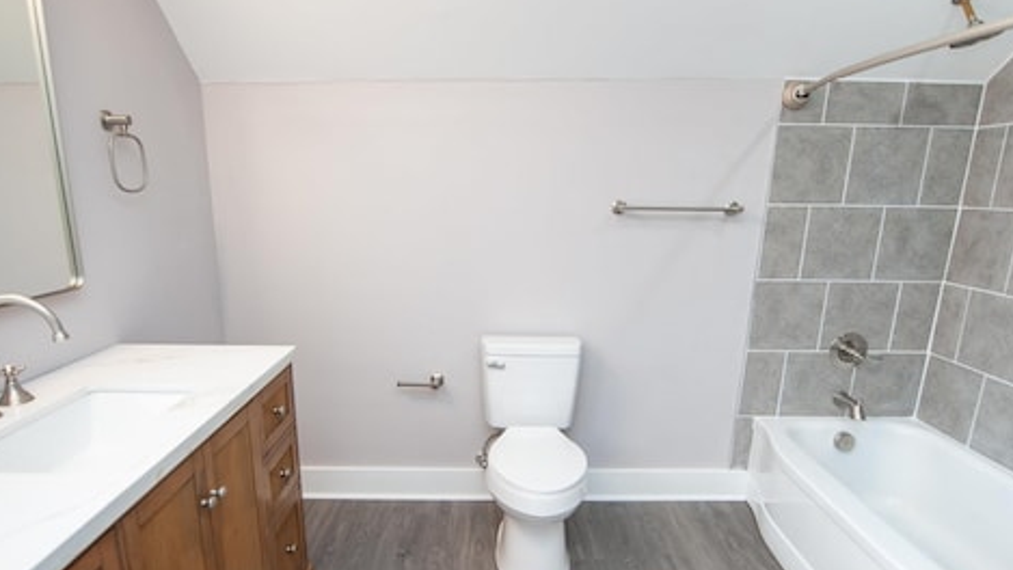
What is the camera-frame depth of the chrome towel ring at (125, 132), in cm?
162.9
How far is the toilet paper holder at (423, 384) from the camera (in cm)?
235.9
